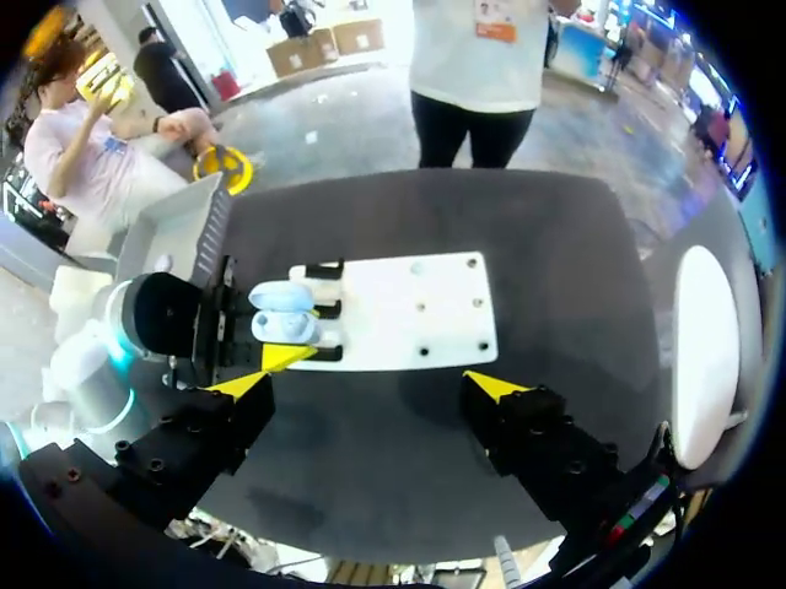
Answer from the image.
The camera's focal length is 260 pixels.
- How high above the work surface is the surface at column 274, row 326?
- 0.186 metres
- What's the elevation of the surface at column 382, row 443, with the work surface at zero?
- 0.000 metres
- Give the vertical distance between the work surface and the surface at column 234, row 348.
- 0.166 metres
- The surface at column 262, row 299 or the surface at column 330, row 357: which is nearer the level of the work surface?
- the surface at column 330, row 357
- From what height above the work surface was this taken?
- 0.348 metres
